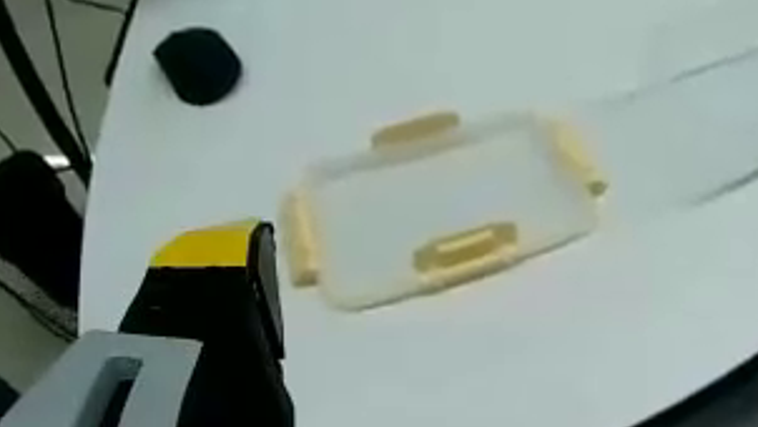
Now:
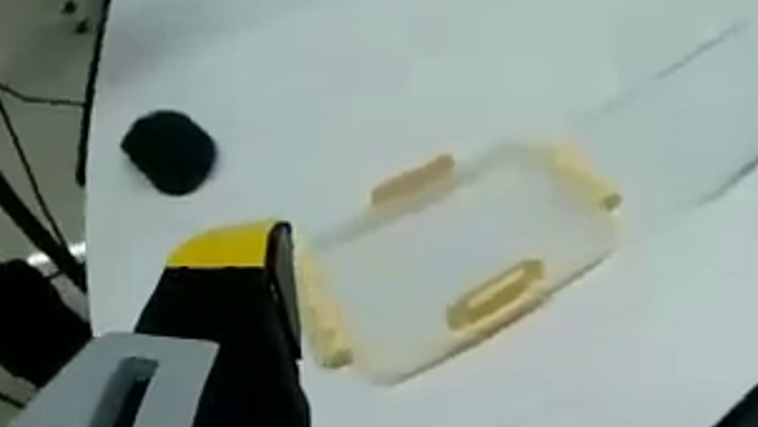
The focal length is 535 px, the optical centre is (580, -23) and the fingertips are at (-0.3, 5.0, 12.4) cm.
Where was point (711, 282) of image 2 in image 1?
[679, 281]
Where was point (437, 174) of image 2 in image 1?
[436, 129]
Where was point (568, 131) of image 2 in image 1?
[572, 115]
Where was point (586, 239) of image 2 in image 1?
[564, 217]
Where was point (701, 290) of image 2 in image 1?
[667, 286]
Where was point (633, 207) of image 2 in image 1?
[619, 196]
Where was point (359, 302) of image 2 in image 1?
[337, 231]
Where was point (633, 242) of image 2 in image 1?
[615, 227]
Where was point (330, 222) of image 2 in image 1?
[330, 155]
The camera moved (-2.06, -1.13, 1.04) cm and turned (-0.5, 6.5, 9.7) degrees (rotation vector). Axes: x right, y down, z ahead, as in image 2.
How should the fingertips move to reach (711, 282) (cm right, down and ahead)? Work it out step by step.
Match in image 1: (679, 281)
Lens distortion: noticeable, but triangulation still works here
Without the rotation = (679, 281) rotated by (0.5, -6.5, -9.7) degrees = (665, 254)
Parallax in x = 665 - 711 = -46 px
Pixels from centre = 665 - 580 = 85 px
Depth = (focal length × move right - pixels from centre × move ahead) / parallax = (535 × (-2.06) - 85 × 1.04) / (-46) = (-1102.1 - 88.4) / (-46) = -1190.5 / (-46) = 25.9 cm
Right of the camera ≈ 7.4 cm
Down from the camera ≈ 17.2 cm
From the fingertips = (right, down, depth) - fingertips = (7.4, 17.2, 25.9) - (-0.3, 5.0, 12.4) = (7.7, 12.2, 13.5) cm
Is that point where the fingertips would close? no
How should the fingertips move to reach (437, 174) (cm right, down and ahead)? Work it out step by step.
Match in image 1: (436, 129)
Lens distortion: too large to triangulate
Depth by eye ≈ 31.4 cm
Right of the camera ≈ -9.0 cm
Down from the camera ≈ 12.5 cm
From the fingertips = (right, down, depth) - fingertips = (-9.0, 12.5, 31.4) - (-0.3, 5.0, 12.4) = (-8.7, 7.5, 19.0) cm
Is that point where the fingertips would close? no
